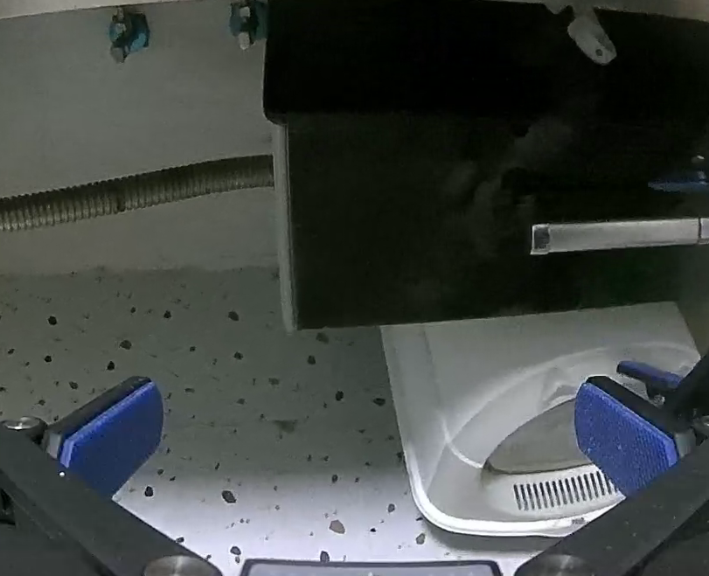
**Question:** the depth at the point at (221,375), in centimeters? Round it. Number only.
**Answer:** 96

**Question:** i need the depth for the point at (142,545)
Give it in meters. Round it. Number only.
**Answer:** 0.07

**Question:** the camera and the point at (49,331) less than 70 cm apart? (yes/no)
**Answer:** no

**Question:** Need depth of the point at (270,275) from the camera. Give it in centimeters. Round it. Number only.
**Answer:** 109

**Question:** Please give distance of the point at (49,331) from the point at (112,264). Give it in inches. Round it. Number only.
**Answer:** 6

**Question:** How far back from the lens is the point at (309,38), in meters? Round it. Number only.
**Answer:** 0.41

